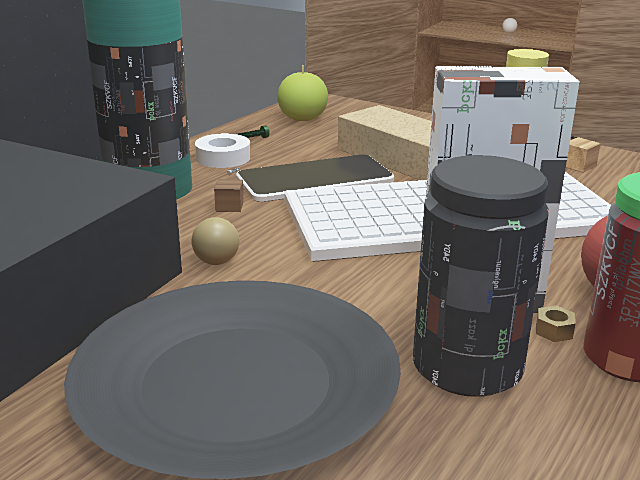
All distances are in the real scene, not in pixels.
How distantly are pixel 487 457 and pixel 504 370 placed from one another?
0.201 feet

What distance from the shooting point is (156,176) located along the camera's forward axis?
60.5cm

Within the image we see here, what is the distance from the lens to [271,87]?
4135mm

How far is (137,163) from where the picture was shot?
747 mm

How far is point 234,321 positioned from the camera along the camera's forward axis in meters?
0.566

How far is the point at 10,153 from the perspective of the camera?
648mm

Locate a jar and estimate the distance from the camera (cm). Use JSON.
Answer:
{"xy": [479, 273], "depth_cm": 45.4}

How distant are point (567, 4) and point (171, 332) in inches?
74.89

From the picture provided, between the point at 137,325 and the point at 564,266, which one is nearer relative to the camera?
the point at 137,325

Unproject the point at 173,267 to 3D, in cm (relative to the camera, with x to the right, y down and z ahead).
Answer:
(-11.8, 2.2, 63.0)

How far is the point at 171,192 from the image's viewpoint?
0.606 meters

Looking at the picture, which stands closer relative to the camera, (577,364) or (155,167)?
(577,364)

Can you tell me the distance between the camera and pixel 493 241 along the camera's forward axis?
0.444 meters

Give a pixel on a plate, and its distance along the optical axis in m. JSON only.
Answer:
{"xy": [232, 379], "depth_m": 0.507}

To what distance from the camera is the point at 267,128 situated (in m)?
0.944

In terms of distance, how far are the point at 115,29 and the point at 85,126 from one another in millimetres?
546

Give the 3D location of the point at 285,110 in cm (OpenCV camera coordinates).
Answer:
(-4.4, -16.5, 99.3)

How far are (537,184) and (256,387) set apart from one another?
215 millimetres

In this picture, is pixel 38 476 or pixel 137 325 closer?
pixel 38 476
